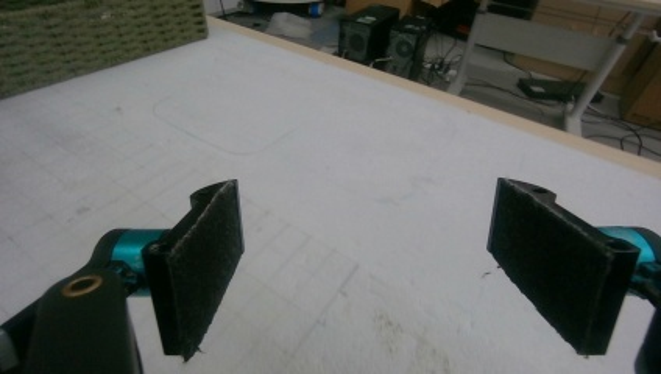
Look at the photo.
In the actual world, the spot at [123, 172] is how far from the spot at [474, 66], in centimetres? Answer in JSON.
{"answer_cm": 245.0}
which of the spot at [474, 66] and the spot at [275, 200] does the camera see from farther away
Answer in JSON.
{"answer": "spot at [474, 66]"}
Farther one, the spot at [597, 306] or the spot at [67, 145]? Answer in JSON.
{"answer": "spot at [67, 145]"}
